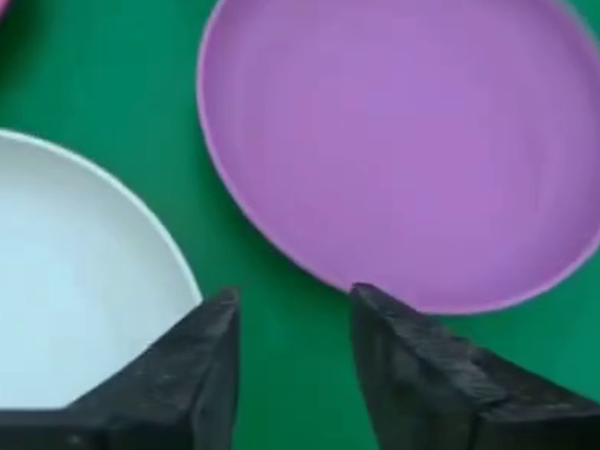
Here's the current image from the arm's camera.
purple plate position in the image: column 414, row 112
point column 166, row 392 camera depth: 2.4 inches
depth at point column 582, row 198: 9.4 inches
